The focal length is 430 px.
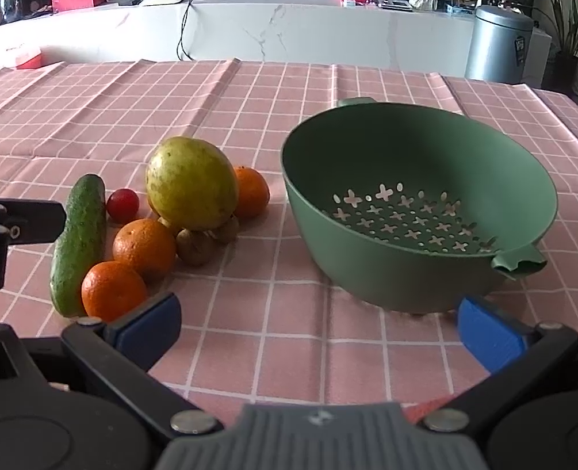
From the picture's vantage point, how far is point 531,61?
1617 millimetres

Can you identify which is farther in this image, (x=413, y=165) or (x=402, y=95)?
(x=402, y=95)

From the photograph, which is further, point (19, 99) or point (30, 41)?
point (30, 41)

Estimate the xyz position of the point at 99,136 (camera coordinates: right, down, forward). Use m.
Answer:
(-0.230, -0.113, 0.473)

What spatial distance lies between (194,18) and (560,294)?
1.787 meters

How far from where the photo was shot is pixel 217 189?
0.281 m

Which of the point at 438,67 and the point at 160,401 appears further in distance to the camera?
the point at 438,67

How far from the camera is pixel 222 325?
0.902 feet

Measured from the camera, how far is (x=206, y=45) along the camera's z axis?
1.726 m

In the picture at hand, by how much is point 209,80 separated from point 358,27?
4.191 ft

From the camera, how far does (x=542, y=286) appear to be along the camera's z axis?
0.961ft

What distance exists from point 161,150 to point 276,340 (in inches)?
5.74

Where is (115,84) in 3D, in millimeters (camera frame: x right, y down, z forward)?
(-273, -225, 602)

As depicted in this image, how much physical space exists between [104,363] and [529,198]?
1.000 feet

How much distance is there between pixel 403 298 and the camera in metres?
0.247

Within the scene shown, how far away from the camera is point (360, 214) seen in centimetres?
36.2

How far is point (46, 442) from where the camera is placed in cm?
5.0

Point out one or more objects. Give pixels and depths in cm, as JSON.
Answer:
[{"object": "bench", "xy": [271, 107], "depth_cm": 53.2}, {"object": "green colander", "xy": [529, 210], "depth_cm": 28.2}]
